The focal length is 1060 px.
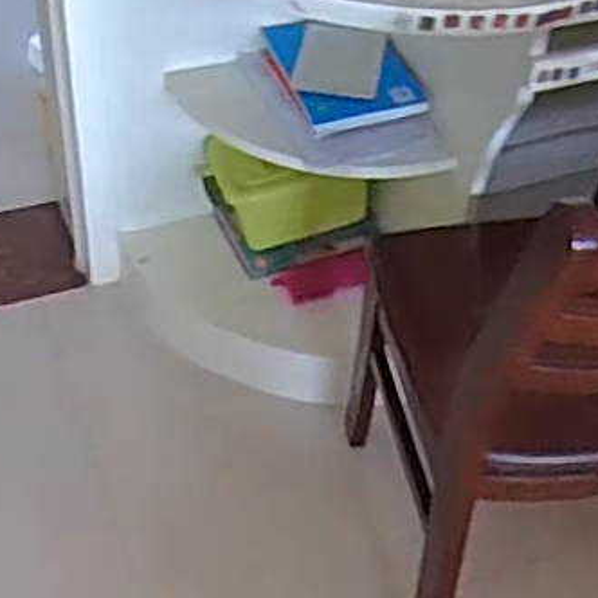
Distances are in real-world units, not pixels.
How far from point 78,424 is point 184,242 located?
361 mm

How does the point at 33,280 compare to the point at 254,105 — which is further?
the point at 33,280

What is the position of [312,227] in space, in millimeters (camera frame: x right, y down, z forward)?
(22, -117, 1743)

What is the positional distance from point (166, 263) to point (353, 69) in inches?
19.76

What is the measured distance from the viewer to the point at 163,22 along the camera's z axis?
165.3 cm

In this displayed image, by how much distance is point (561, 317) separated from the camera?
0.962 metres

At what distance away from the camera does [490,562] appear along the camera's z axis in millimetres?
1587

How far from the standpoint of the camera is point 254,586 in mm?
1633

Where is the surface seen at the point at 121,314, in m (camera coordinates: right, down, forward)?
(-0.314, 0.027, 1.887)

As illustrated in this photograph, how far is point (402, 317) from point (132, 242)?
0.645 m

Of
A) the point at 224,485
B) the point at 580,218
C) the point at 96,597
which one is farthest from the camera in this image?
the point at 224,485

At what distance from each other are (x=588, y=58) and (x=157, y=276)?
0.838 meters

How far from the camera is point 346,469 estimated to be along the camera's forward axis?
5.706 feet

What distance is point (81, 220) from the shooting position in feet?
6.149

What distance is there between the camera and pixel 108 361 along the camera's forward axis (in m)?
1.873

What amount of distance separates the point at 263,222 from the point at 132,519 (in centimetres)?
52.4

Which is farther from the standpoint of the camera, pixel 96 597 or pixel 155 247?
pixel 155 247

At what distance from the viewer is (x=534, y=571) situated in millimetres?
1588

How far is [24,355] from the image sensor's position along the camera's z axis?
6.169ft

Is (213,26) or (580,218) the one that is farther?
(213,26)

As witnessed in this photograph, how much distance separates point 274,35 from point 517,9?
1.778 feet

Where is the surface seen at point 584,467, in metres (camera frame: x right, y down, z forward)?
(0.338, 0.199, 1.257)

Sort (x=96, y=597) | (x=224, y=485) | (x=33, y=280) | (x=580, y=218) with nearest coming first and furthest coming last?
(x=580, y=218), (x=96, y=597), (x=224, y=485), (x=33, y=280)
